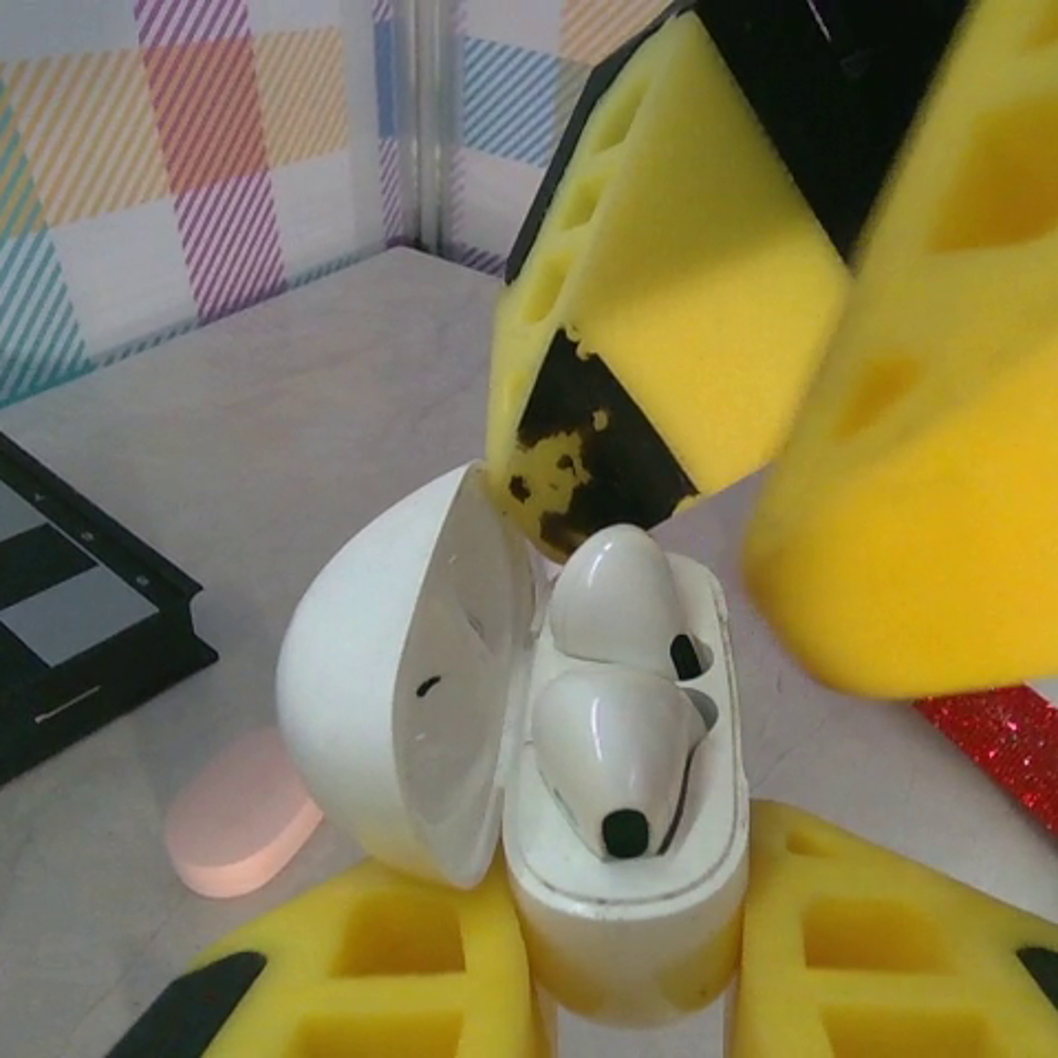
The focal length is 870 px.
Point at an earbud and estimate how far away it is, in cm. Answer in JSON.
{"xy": [616, 732], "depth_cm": 6.5}
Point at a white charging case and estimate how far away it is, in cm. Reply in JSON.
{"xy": [419, 655], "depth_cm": 6.3}
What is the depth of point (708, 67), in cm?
9.8
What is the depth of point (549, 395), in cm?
9.3
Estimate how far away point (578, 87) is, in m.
0.699
